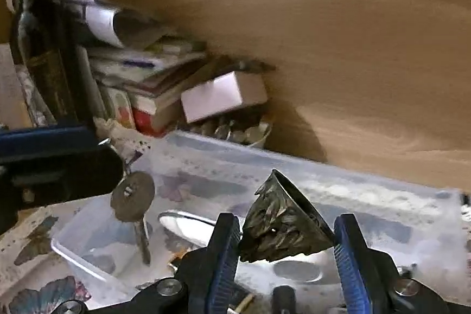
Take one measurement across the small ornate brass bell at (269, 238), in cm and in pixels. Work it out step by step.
Real size: about 3.2 cm
Opposite edges: (244, 262), (309, 202)
Size in the image = sqrt((309 - 244)^2 + (262 - 202)^2) = 88 px
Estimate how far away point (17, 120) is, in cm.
35.8
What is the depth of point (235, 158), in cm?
30.5
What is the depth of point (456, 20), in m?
0.28
